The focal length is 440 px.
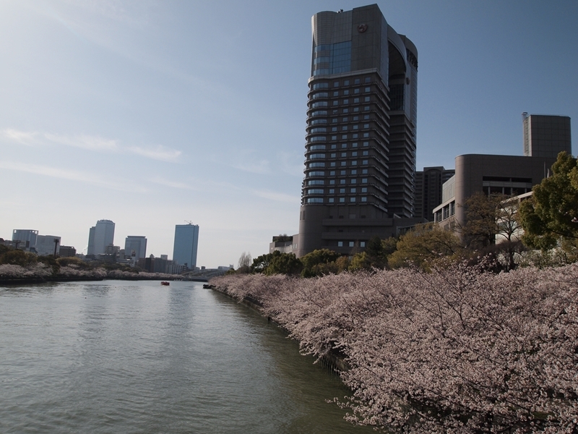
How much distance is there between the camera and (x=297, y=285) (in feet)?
134

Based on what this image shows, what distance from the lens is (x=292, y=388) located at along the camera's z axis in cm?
1867

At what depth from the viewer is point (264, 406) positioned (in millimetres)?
15859

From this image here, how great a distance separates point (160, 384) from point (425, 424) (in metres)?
12.2

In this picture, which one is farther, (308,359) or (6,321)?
(6,321)

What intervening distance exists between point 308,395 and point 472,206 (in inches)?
1201

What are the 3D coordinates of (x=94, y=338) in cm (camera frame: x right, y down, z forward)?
(-1263, 785, 2825)

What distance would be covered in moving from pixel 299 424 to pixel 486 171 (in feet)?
199

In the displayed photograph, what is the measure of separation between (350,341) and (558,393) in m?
10.1

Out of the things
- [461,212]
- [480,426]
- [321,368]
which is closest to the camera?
[480,426]

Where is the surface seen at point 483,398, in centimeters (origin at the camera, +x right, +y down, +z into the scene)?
(355, 330, 795)

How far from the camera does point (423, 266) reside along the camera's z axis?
37.2 meters

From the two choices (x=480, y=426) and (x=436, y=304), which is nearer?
(x=480, y=426)

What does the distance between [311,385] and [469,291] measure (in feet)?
33.4

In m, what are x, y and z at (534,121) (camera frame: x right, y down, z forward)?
(42.67, -16.53, 75.75)

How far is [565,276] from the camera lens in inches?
463

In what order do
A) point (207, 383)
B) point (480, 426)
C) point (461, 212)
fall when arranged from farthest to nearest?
point (461, 212)
point (207, 383)
point (480, 426)

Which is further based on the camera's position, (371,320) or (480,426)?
(371,320)

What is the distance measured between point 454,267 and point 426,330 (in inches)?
92.3

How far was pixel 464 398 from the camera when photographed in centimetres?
818

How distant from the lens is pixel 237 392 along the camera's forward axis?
17469 millimetres

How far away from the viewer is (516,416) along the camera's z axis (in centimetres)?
767

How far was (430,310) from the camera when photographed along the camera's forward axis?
12.5 meters
